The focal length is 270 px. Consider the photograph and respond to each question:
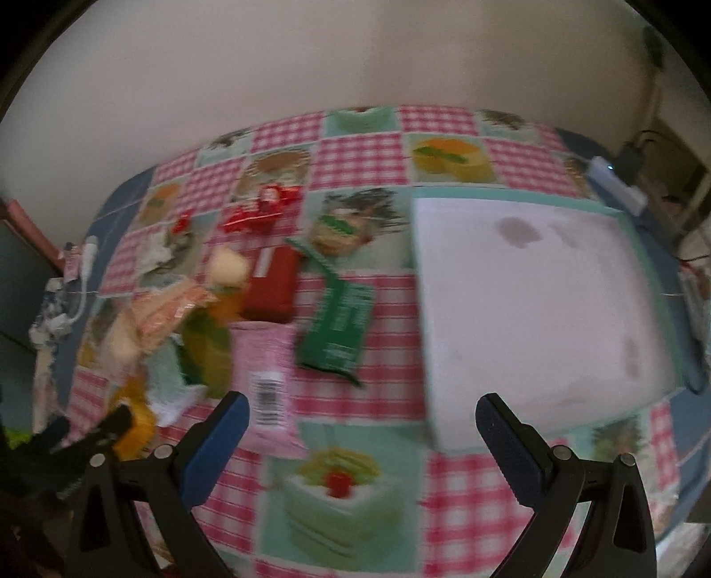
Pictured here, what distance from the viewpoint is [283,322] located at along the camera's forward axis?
22.7 cm

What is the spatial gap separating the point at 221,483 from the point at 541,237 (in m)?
0.385

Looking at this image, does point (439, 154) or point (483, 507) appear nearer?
point (483, 507)

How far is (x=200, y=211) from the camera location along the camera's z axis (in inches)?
12.94

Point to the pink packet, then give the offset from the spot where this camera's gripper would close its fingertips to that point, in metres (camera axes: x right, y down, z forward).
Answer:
(265, 372), offset (-0.067, 0.005, 0.050)

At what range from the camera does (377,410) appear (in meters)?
0.193

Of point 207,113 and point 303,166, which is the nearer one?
point 303,166

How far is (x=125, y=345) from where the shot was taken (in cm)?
20.3

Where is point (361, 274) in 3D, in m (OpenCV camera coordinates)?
(0.002, -0.035, 0.245)

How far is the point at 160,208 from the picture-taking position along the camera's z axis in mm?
361

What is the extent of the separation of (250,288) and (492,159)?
344 millimetres

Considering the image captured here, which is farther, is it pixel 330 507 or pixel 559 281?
pixel 559 281

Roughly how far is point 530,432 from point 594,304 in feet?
0.742

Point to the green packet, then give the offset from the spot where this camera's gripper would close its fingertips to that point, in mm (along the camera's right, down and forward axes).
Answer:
[340,328], offset (-15, -26, 68)

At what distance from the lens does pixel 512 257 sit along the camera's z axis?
231 millimetres

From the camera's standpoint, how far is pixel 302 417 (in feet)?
0.644

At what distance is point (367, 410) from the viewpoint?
193 mm

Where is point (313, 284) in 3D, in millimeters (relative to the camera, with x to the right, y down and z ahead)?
(-42, -26, 246)

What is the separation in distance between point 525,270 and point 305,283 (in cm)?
20.8
